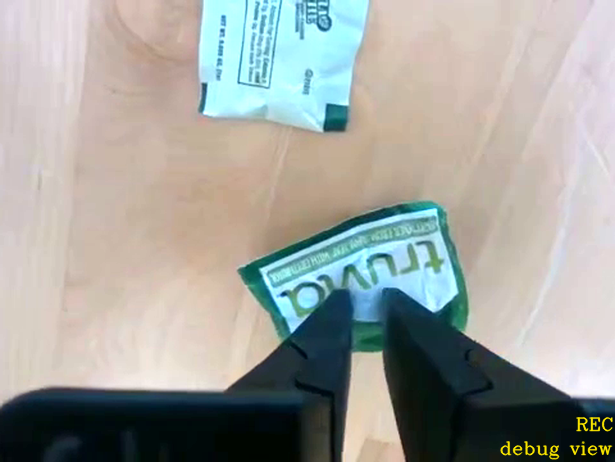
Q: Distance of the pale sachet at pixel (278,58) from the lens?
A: about 91mm
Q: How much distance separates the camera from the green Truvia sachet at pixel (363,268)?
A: about 102mm
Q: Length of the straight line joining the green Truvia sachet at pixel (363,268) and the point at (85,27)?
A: about 82mm
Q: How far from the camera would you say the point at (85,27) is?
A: about 89mm
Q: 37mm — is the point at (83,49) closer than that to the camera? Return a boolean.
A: false
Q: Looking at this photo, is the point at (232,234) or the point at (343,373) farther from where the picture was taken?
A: the point at (232,234)
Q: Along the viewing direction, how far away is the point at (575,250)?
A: about 107mm
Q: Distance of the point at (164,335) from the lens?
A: about 113mm
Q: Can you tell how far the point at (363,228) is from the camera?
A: about 99mm
